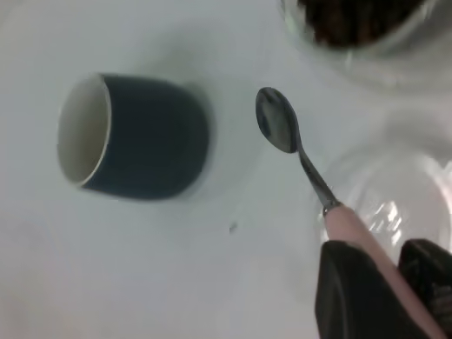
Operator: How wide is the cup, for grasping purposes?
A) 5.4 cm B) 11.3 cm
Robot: B)
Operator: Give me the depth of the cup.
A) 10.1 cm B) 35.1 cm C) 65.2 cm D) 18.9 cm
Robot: B)
